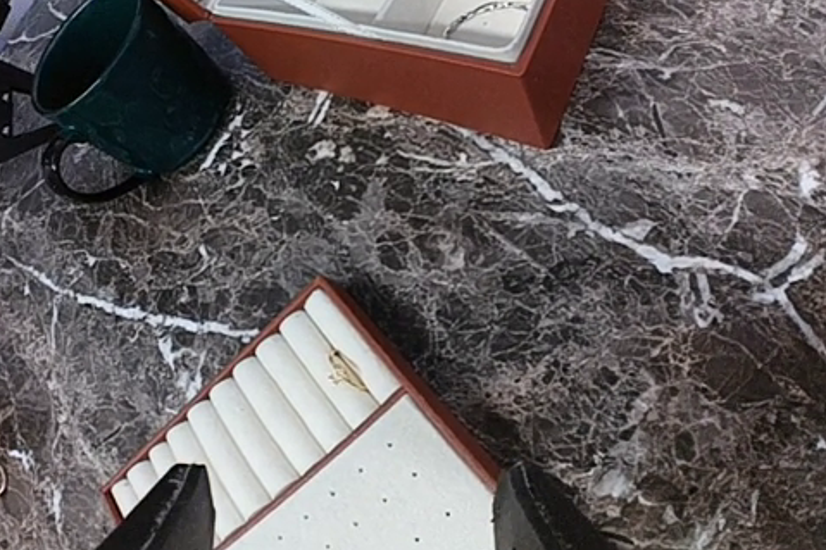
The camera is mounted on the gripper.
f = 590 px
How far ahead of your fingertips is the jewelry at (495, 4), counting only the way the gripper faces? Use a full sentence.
The axial distance from the jaws to the jewelry at (495, 4) is 9in.

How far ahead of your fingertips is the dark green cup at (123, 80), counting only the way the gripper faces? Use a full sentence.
The axial distance from the jaws to the dark green cup at (123, 80) is 8in.

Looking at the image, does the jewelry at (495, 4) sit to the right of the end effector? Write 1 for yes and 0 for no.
1

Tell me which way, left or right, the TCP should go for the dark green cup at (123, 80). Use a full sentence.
To reach the dark green cup at (123, 80), the hand has to go left.

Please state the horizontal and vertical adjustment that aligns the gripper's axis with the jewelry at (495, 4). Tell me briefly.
Shift 3in right and 2in up.

